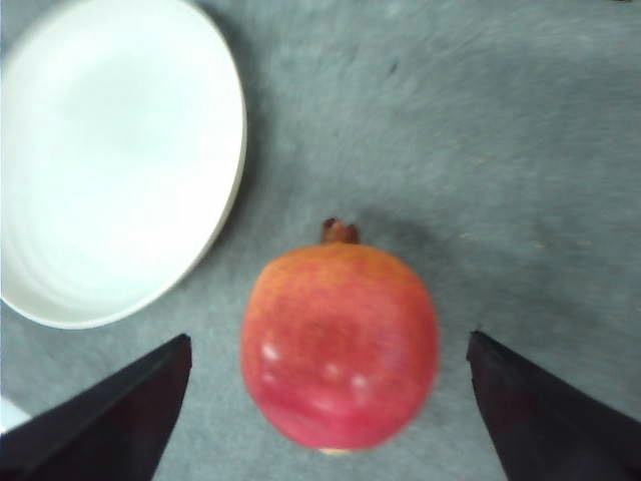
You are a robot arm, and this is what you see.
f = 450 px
### Is the right half of the image free of the part of the white plate seen at (123,107)?
1. no
2. yes
2.

### From the viewpoint of someone looking back toward the camera, is the white plate seen at (123,107) on their right or left?
1. left
2. right
2.

